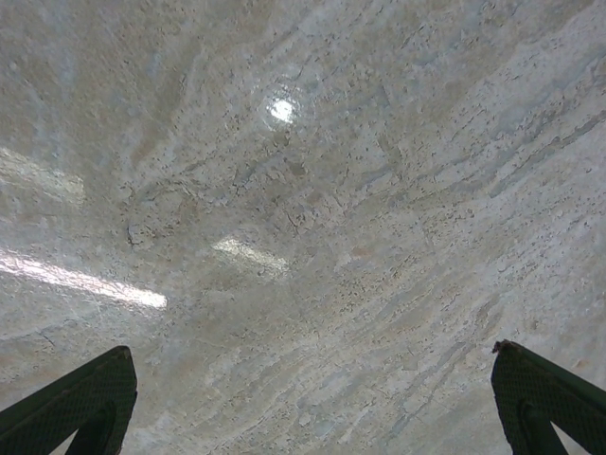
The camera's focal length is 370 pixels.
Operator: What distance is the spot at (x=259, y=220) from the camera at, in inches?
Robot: I'd estimate 5.7 inches.
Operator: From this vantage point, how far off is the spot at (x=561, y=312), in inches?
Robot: I'd say 8.6 inches.
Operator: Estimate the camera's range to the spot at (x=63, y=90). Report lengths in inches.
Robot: Its depth is about 4.4 inches.
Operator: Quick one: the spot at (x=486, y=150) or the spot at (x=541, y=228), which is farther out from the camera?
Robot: The spot at (x=541, y=228) is the farther one.
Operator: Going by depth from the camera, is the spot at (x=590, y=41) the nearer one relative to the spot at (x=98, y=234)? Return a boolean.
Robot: false
